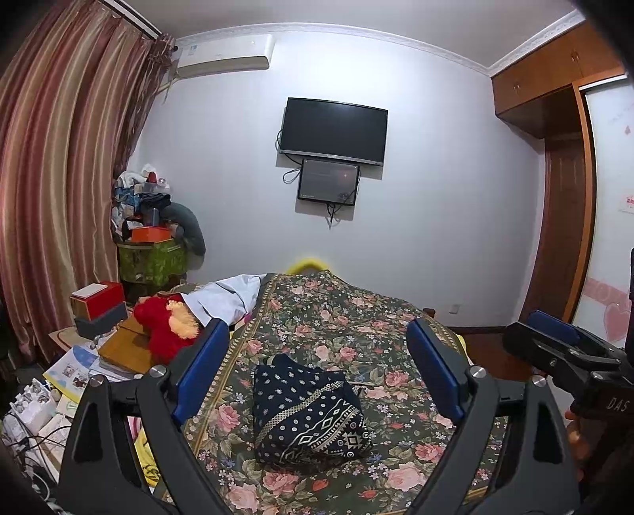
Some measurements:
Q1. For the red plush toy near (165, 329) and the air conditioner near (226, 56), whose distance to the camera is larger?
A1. the air conditioner

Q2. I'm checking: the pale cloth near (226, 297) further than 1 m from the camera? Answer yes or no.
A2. no

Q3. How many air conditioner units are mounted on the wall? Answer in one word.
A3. One

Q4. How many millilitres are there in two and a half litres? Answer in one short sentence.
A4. There are 2,500 millilitres in two and a half litres.

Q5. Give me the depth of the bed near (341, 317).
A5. 0.91 m

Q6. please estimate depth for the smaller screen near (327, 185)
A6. 1.62 m

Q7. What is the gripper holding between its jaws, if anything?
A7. Nothing

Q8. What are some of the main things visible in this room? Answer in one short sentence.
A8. There is a bed with a floral cover, a dark patterned cloth, a wall-mounted TV, an air conditioner, striped curtains, a red plush toy and wooden cabinets.

